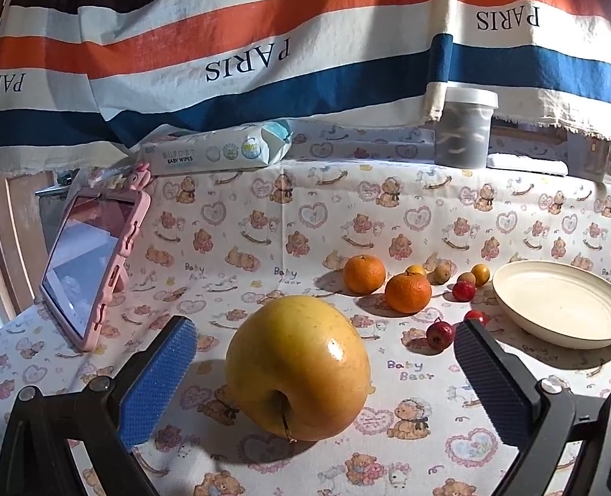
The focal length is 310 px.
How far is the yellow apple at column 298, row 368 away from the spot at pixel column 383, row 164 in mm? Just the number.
290

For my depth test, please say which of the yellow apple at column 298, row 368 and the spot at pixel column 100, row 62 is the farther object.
spot at pixel column 100, row 62

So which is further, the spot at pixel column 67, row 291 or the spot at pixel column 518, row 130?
spot at pixel column 518, row 130

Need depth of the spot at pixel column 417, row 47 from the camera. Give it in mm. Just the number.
328

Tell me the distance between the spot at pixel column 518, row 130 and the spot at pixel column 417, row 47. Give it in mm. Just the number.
297

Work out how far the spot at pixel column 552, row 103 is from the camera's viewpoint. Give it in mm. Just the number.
279

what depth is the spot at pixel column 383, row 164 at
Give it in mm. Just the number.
360

